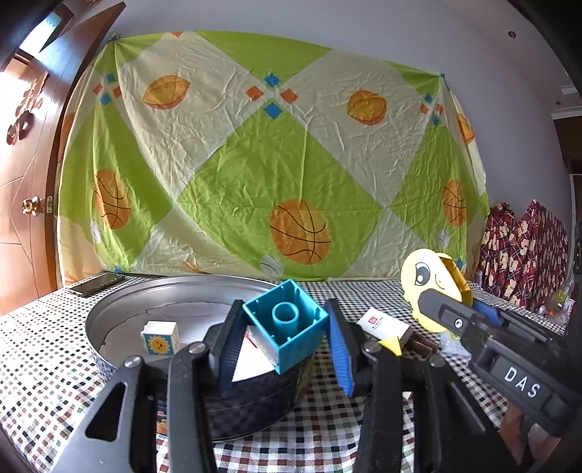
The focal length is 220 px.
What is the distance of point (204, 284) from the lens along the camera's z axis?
1.150 feet

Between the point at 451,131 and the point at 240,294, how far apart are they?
870 millimetres

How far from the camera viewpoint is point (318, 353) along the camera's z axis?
26.1cm

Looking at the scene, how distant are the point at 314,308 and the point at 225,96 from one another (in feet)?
1.852

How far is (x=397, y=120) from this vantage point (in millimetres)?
525

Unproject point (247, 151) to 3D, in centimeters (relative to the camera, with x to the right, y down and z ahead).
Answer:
(-8.8, -23.0, 48.4)

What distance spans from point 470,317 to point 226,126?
56.1cm

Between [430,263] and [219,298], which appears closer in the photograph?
[430,263]

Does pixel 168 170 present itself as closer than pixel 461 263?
Yes

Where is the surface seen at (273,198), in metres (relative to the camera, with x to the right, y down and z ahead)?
(-0.026, -0.119, 0.511)

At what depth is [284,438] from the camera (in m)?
0.129

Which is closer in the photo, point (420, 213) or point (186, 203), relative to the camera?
point (186, 203)

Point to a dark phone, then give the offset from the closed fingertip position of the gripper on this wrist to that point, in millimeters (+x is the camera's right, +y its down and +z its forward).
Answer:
[96,283], offset (-445, 47, 252)

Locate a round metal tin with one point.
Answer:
(108, 316)

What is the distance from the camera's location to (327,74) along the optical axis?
478mm

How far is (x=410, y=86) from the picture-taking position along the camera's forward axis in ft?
1.692

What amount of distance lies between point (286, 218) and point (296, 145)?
18.3cm

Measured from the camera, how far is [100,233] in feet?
1.487

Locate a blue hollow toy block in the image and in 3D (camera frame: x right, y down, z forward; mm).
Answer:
(285, 325), at (0, 37, 104)

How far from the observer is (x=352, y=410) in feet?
0.524
